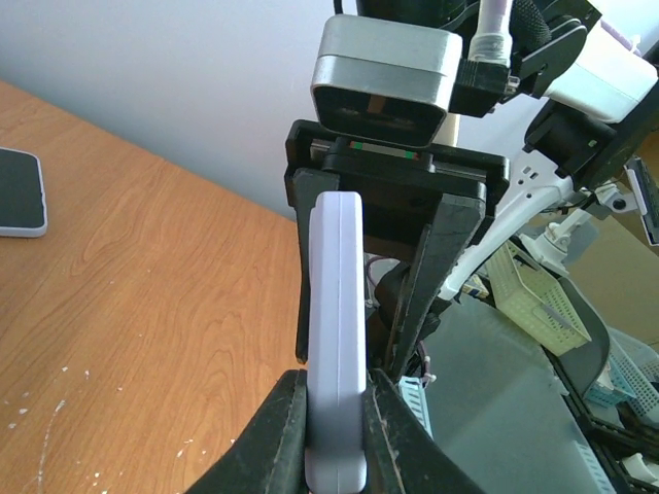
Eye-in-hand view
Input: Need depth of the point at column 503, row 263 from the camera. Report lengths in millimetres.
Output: About 990 millimetres from the camera.
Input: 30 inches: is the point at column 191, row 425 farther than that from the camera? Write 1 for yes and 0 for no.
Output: 0
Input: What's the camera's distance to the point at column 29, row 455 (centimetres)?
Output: That's 29.5 centimetres.
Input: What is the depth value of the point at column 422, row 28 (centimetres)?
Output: I'd say 11.4 centimetres.
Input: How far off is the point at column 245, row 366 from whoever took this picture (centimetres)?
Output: Roughly 45.5 centimetres from the viewpoint.
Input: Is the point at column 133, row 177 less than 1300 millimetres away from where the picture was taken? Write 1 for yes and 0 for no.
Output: 1
